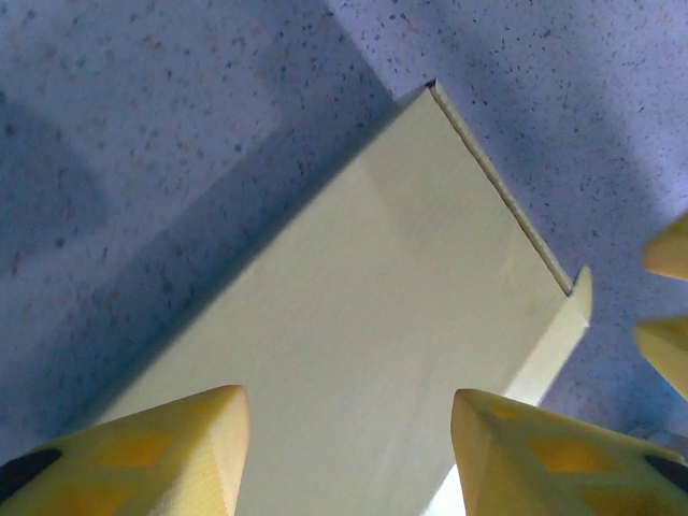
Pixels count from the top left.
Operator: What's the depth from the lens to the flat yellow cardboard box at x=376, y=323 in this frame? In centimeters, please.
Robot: 16.7 cm from the camera.
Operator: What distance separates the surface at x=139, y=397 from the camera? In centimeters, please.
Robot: About 13.0 cm.
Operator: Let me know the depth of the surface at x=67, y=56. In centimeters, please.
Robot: Looks like 14.6 cm.
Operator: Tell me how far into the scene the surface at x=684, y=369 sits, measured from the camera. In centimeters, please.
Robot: 13.6 cm or so.
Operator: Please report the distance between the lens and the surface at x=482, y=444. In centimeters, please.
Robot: About 7.3 cm from the camera.
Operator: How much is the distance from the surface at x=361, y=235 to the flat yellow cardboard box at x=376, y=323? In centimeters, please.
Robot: Somewhere around 3.5 cm.
